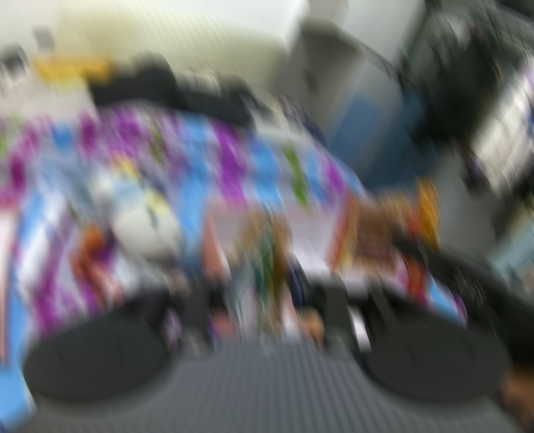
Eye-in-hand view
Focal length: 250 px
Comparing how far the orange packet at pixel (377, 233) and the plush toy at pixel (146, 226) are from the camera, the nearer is the orange packet.
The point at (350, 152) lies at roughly 1.76 metres from the camera.
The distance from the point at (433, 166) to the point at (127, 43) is 2.73 metres.
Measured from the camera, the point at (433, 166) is 1.94 metres away.
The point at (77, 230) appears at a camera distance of 0.41 metres.
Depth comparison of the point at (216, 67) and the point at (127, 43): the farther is the point at (216, 67).
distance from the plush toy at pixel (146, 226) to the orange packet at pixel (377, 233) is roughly 0.35 metres
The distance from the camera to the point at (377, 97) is 1.88 metres.
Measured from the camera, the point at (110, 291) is 0.33 metres away.
